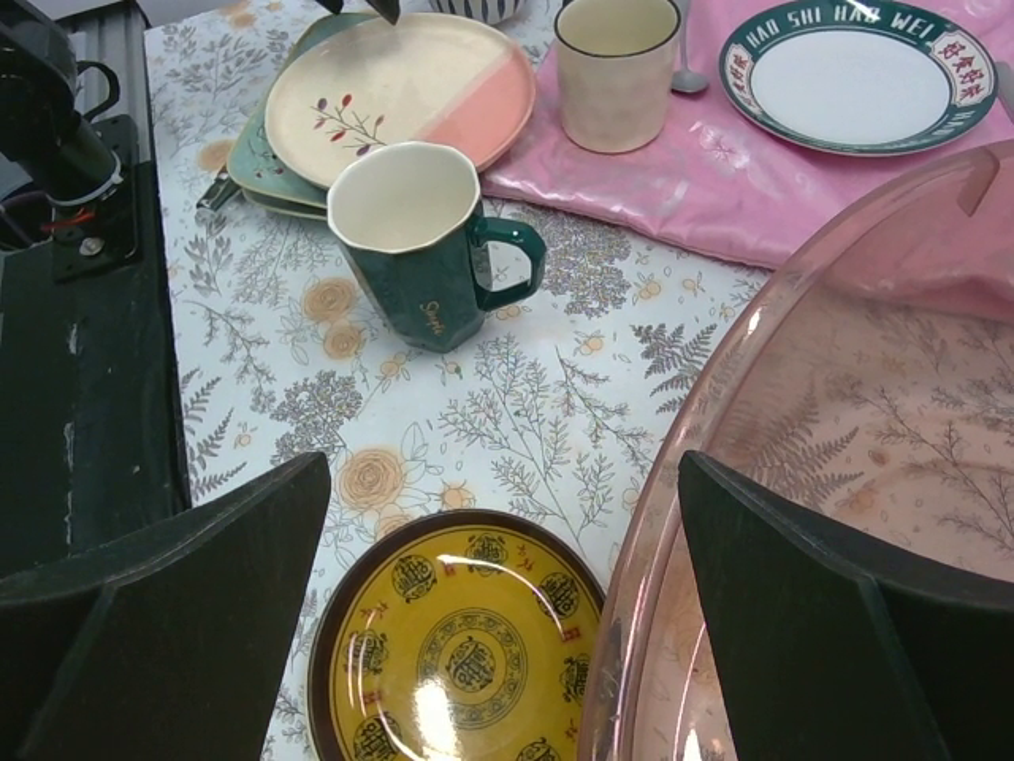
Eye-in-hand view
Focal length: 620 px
1. Width across the mug at pixel column 406, row 217, please. Measure in mm.
82 mm or so.
2. Next: the mug at pixel column 406, row 217 or the utensil at pixel column 688, row 80, which is closer to the camera?
The mug is closer.
3. Say the depth of the pink-and-cream plate. Measure in mm.
That's 490 mm.
